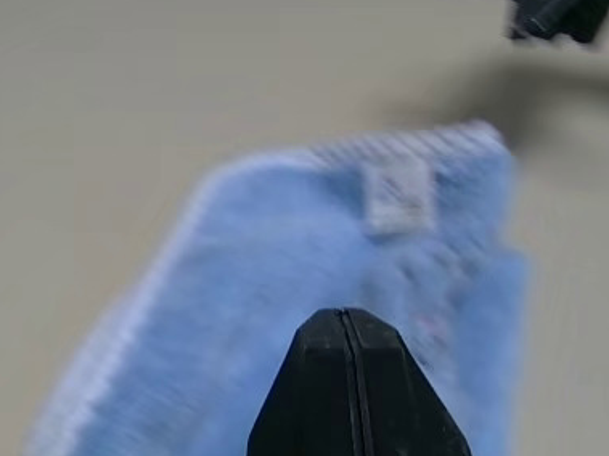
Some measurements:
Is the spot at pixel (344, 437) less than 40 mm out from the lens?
no

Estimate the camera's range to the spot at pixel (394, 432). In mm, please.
88 mm

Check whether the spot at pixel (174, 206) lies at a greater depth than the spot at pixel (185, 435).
yes

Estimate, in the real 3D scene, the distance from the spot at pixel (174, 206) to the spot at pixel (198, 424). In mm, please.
160 mm

